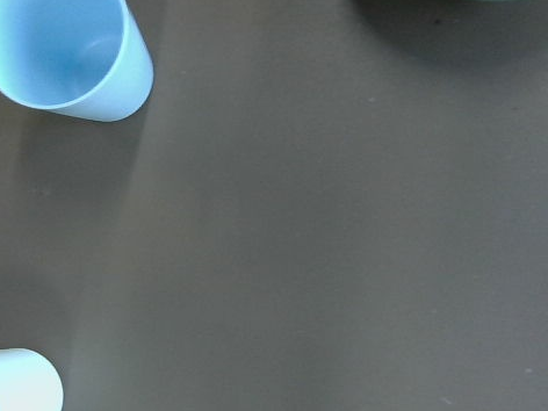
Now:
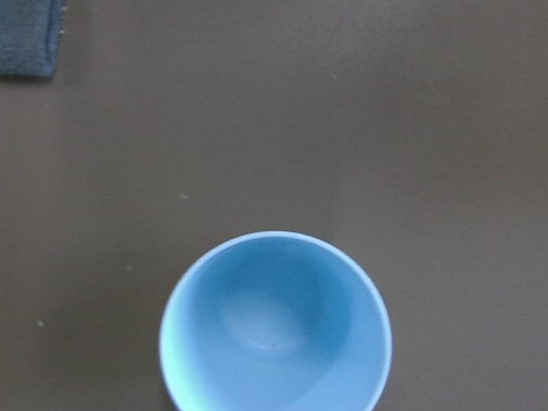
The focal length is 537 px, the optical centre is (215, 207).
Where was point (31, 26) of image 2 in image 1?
out of view
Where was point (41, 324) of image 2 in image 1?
out of view
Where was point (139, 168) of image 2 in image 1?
out of view
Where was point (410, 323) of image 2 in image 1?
[211, 107]
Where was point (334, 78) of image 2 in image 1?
out of view
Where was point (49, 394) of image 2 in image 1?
out of view
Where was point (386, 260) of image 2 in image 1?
[201, 57]
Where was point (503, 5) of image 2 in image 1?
out of view
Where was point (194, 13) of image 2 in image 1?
out of view
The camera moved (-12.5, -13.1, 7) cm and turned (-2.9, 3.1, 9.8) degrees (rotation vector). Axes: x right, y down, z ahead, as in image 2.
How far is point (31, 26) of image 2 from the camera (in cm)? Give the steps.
Match in image 1: out of view, so can't triangulate
Estimated depth ≈ 26.2 cm
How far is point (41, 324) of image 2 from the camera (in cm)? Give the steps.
Match in image 1: out of view, so can't triangulate
Estimated depth ≈ 27.6 cm
